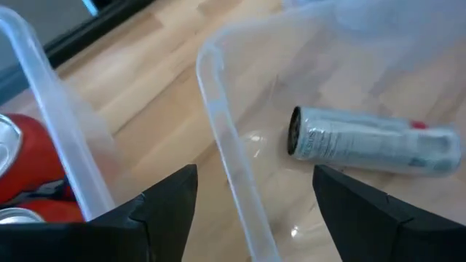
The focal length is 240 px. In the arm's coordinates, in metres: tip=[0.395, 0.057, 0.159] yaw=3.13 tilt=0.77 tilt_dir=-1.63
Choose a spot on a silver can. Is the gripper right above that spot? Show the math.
Silver can: at (15, 215)
Spot straight below the gripper: (239, 211)
Error right in the picture ≈ -0.140 m
Error up in the picture ≈ -0.015 m
Picture right, in the arm's axes = (cos(yaw), sin(yaw)) = (cos(3.13), sin(3.13)) = (-1.000, 0.012)
Picture up, in the arm's axes = (-sin(yaw), cos(yaw)) = (-0.012, -1.000)
Move = error right · picture right + error up · picture up = -0.140 · (-1.000, 0.012) + (-0.015) · (-0.012, -1.000) = (0.140, 0.013) m
Target = tip + move = (0.395, 0.057) + (0.140, 0.013) = (0.535, 0.070) m
Length of the move = √(0.140² + 0.013²) = 0.141 m
Lined up (within 0.02 m)? 0.141 ≥ 0.02, so no
